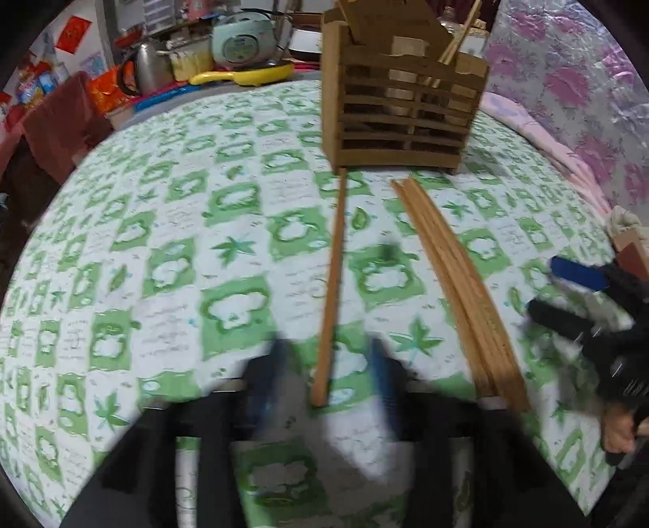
Distance to point 247,186 exceeds distance to point 321,469 by how much?
Options: 17 cm | 10 cm | 4 cm | 6 cm
10 cm
Range to point 395,119?
Options: 17 cm | 25 cm
17 cm
How far from the camera would you say point 255,94 is?
Options: 37 cm | 24 cm
37 cm
distance from camera to point 526,237?
Options: 47 cm | 29 cm | 18 cm | 74 cm
18 cm
How far away does point 224,161 sit from the point where this was shot?
Options: 22 cm | 14 cm | 36 cm
22 cm
i need the depth for point 164,189
Options: 29 cm | 43 cm | 20 cm
20 cm
Report the point-to-point distance between point 224,161 and point 321,469.
Options: 37 cm | 19 cm | 26 cm | 53 cm
26 cm
